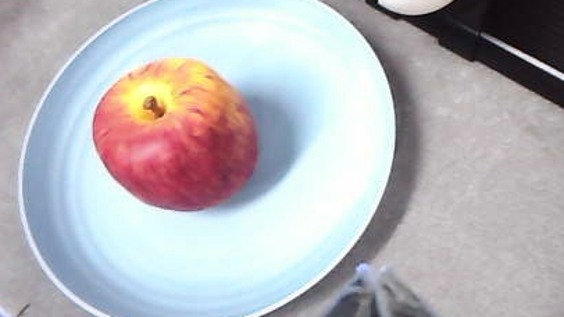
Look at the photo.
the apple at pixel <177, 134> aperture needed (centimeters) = 7.6
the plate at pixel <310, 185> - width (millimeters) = 197
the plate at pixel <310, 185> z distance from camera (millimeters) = 332
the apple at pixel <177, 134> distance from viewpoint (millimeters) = 277
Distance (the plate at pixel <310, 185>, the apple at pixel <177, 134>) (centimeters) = 8.1
